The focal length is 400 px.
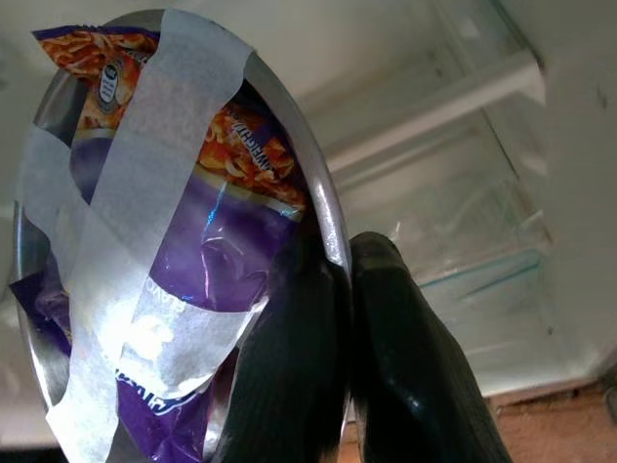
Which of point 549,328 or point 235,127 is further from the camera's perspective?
point 549,328

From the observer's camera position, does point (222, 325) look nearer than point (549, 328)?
Yes

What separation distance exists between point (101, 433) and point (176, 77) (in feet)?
0.415

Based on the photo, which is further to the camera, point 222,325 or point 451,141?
point 451,141

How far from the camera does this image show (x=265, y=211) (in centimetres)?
10.5

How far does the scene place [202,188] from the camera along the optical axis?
104 millimetres

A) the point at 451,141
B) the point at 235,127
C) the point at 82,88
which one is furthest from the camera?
the point at 451,141

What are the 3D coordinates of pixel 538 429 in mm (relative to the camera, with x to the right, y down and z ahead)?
(272, 234, 464)

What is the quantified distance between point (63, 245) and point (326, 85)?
0.363 meters

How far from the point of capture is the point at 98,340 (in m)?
0.127

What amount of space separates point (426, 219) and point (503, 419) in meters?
0.287

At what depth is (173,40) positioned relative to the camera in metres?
0.103

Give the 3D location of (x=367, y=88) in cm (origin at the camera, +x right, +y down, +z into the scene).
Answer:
(6.7, -16.3, 44.6)

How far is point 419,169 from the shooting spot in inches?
15.53

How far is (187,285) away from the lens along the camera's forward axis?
4.34 inches

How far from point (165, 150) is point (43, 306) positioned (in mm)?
98

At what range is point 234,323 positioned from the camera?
0.365 ft

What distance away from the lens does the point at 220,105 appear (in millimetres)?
98

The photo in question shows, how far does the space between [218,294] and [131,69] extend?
7.1cm

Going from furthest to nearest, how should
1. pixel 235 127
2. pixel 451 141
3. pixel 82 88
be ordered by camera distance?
1. pixel 451 141
2. pixel 82 88
3. pixel 235 127

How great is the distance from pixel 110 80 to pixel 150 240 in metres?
0.053

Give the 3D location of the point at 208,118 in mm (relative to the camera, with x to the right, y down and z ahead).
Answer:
(-25, -29, 100)

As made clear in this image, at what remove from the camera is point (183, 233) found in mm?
108
